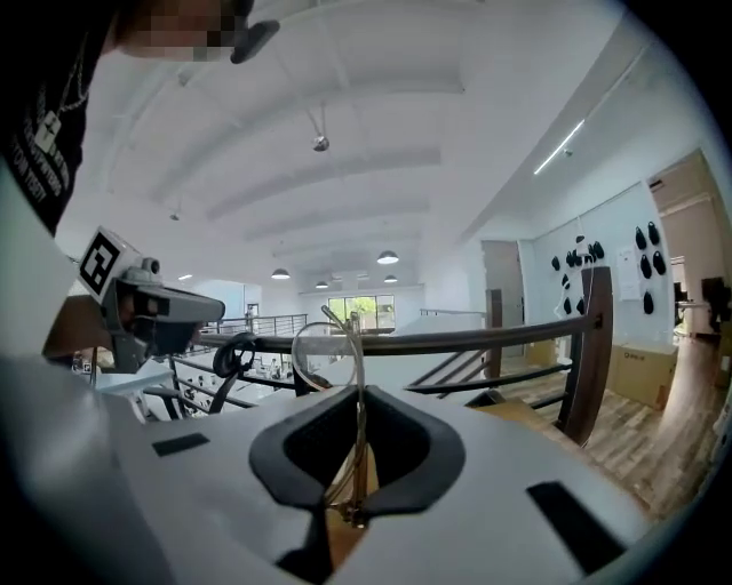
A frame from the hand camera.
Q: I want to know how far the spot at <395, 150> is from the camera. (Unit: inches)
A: About 90.5 in from the camera.
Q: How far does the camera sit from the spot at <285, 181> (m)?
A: Looks like 2.730 m.
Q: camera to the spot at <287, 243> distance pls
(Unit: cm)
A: Roughly 498.7 cm from the viewpoint.
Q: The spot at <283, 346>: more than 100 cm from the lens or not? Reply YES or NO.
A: NO
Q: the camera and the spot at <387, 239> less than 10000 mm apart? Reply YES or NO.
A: YES
